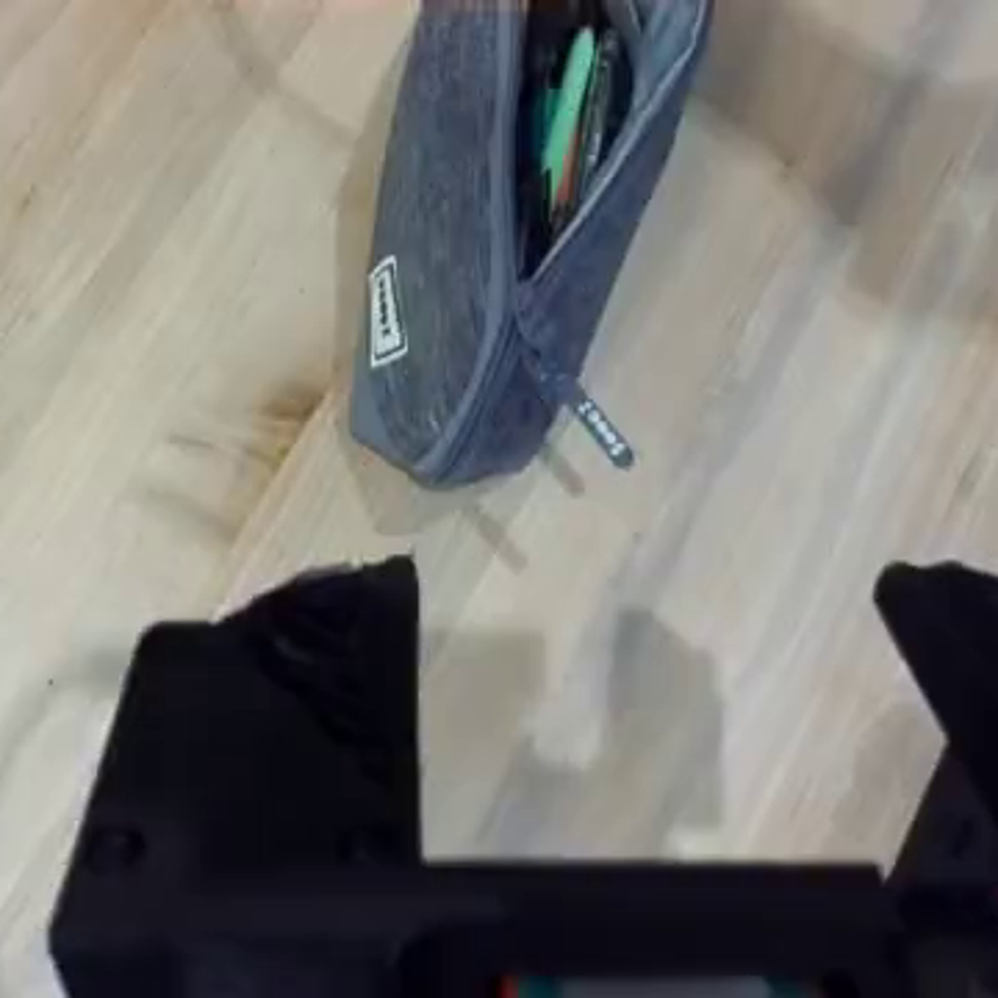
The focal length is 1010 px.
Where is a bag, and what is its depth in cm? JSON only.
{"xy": [486, 250], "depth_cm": 32.9}
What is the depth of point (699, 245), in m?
0.436
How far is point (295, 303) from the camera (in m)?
0.415
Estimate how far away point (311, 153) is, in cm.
42.8
